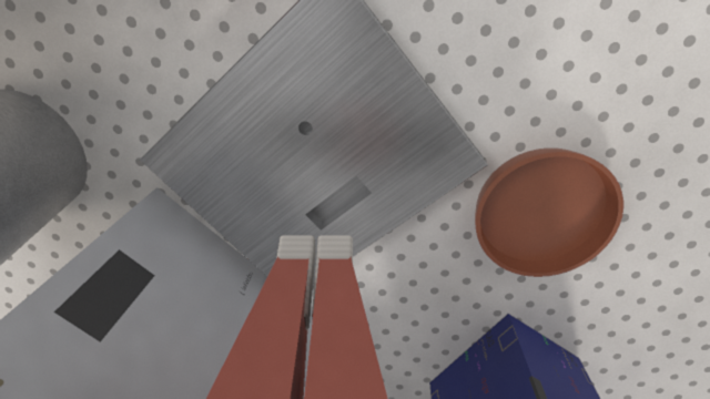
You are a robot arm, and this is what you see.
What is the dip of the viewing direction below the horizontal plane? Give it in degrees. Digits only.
64
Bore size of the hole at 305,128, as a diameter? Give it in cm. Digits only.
0.5
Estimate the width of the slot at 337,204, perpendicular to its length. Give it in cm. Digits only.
0.9
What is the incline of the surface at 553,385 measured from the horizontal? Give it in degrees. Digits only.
90
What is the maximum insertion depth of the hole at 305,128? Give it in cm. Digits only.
0.4
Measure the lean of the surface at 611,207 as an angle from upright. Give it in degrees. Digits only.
10
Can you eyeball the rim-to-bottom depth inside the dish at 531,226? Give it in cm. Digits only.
0.7
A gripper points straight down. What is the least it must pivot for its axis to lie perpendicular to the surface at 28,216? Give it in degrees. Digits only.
84
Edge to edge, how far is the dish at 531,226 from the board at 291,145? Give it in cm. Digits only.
0.5
